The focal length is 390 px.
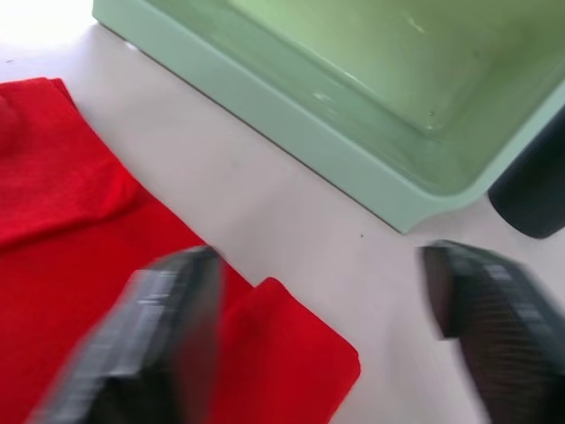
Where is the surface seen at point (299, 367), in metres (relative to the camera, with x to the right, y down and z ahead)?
(0.006, 0.054, 0.134)

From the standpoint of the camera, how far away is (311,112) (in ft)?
0.658

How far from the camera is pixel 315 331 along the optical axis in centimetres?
14.5

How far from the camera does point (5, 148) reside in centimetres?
15.1

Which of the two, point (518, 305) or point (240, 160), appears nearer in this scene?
point (518, 305)

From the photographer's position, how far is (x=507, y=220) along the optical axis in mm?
271

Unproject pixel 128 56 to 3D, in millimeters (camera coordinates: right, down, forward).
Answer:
(-92, -93, 230)

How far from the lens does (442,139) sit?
278mm

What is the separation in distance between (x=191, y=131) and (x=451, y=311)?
164 mm

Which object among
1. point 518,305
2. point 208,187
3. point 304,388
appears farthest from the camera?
point 208,187

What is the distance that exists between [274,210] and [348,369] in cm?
8.4

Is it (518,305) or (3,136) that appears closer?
(518,305)

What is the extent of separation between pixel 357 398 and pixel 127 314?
9.7 centimetres

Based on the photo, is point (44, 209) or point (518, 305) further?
point (44, 209)

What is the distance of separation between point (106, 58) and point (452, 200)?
203 mm

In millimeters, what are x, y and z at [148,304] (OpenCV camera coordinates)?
(-23, 16, 66)

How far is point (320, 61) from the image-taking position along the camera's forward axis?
11.68 inches

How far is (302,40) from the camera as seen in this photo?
297mm

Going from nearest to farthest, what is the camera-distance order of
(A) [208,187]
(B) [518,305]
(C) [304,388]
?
1. (B) [518,305]
2. (C) [304,388]
3. (A) [208,187]

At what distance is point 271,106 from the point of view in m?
0.210

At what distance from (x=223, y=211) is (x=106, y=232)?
2.00 inches

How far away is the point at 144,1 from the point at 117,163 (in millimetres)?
105

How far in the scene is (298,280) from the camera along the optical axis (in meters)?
0.164
